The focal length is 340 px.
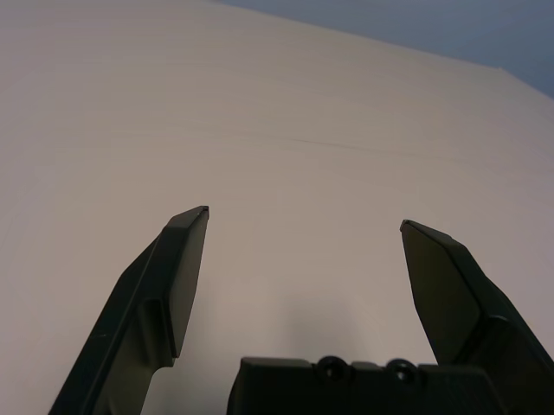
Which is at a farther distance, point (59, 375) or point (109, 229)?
point (109, 229)

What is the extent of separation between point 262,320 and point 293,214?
9.0 centimetres

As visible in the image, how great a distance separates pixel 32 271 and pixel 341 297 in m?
0.171

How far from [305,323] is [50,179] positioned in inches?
7.41

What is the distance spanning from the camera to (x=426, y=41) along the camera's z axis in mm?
697

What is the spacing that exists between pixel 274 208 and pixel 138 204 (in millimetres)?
94

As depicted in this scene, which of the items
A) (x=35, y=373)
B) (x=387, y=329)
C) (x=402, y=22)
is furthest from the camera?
(x=402, y=22)

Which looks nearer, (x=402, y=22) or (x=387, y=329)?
(x=387, y=329)

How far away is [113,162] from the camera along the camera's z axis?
0.249 m

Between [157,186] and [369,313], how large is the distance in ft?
0.541

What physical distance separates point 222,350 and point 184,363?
0.019 metres

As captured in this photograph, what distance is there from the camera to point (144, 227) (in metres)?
0.213

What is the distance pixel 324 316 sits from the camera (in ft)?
0.647

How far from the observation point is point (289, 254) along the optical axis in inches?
8.89

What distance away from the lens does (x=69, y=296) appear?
17.1cm

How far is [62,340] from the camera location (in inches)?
6.14

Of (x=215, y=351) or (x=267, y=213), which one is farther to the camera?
(x=267, y=213)

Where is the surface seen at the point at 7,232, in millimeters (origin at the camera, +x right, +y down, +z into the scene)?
(-151, 13, 190)

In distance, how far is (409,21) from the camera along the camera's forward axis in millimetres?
674

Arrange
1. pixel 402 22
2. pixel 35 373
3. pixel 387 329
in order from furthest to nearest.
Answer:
1. pixel 402 22
2. pixel 387 329
3. pixel 35 373

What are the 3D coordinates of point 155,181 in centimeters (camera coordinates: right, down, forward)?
(-8.7, -2.0, 24.4)

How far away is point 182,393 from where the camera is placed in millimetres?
153

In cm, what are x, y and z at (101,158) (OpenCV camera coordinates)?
(-12.9, -3.7, 25.0)
